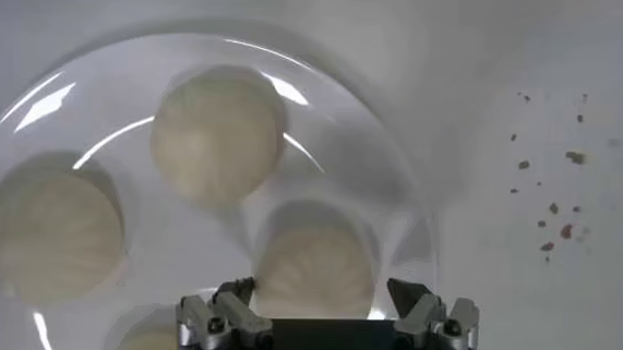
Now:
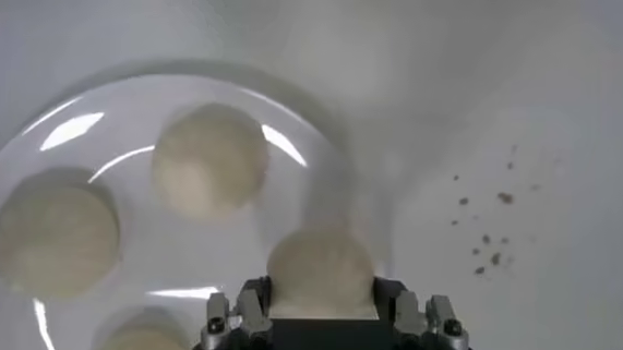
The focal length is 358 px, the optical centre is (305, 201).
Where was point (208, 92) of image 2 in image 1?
[212, 50]
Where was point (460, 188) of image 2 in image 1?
[520, 149]
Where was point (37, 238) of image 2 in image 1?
[22, 232]
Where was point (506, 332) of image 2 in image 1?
[584, 319]
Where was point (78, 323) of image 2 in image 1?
[83, 328]
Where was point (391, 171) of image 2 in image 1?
[434, 134]
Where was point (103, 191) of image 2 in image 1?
[100, 175]
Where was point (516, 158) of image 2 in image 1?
[588, 109]
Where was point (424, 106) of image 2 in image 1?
[471, 53]
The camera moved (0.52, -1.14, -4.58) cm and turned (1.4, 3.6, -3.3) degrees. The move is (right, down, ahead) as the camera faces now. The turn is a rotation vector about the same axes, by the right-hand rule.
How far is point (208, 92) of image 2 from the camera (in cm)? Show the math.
Match in image 1: (212, 50)
Lens distortion: small
Without the rotation = (212, 50) rotated by (-1.4, -3.6, 3.3) degrees = (197, 52)
Parallax in y = 52 − 92 = -40 px
Pixels from centre = 52 − 201 = -149 px
Depth = (focal length × move down − pixels from centre × move ahead) ÷ parallax = (358 × (-1.14) − (-149) × (-4.58)) ÷ (-40) = (-408.12 − 682.42) ÷ (-40) = -1090.54 ÷ (-40) = 27.3 cm
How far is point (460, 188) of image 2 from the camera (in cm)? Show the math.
Match in image 1: (520, 149)
Lens distortion: small
Without the rotation = (520, 149) rotated by (-1.4, -3.6, 3.3) degrees = (492, 171)
Parallax in x = 492 − 460 = 32 px
Pixels from centre = 492 − 305 = 187 px
Depth = (focal length × move right − pixels from centre × move ahead) ÷ parallax = (358 × 0.52 − 187 × (-4.58)) ÷ 32 = (186.16 − (-856.46)) ÷ 32 = 1042.62 ÷ 32 = 32.6 cm
